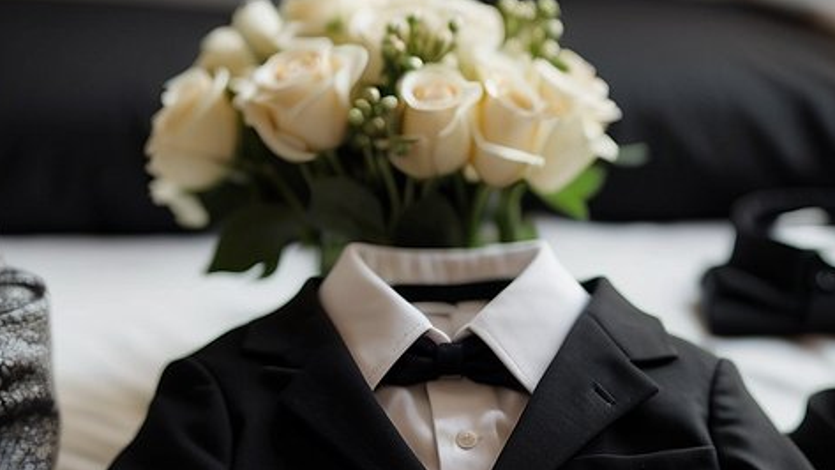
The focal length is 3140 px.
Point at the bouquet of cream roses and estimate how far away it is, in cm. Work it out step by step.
Position in the image: (378, 121)
Opposite edges: (147, 142), (609, 105)
Span in pixels = sqrt((609 - 147)^2 + (142 - 105)^2) = 463 px
Physical span: about 24.7 cm
Distance = focal length * physical span / span in pixels = 3140 * 24.7 / 463 = 167.5 cm
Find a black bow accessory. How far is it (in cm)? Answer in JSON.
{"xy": [818, 283], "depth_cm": 181.7}
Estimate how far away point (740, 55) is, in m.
2.01
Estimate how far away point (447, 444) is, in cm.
152.3
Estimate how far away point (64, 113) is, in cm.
198.2
